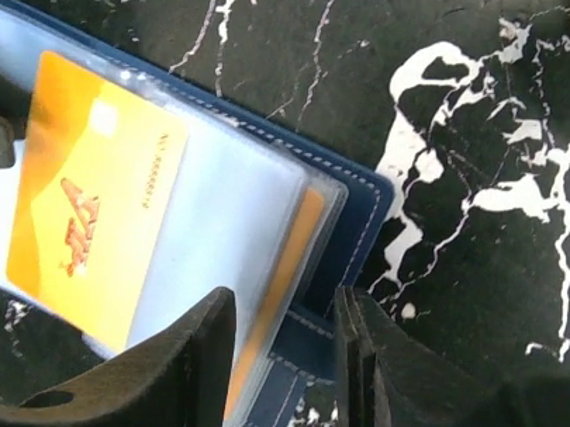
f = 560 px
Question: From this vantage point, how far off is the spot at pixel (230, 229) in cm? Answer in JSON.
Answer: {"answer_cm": 15.5}

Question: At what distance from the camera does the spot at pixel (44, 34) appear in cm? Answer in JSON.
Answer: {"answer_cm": 17.1}

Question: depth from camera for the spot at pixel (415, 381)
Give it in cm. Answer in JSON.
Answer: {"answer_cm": 7.9}

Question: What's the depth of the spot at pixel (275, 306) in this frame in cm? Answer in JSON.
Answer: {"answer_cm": 15.7}

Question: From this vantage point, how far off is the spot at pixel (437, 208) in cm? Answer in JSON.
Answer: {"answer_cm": 14.7}

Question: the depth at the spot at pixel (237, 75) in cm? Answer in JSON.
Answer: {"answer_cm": 15.9}

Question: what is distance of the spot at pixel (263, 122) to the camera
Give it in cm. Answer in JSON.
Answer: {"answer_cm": 15.8}

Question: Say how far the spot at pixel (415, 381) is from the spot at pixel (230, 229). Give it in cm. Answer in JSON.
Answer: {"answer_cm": 8.5}

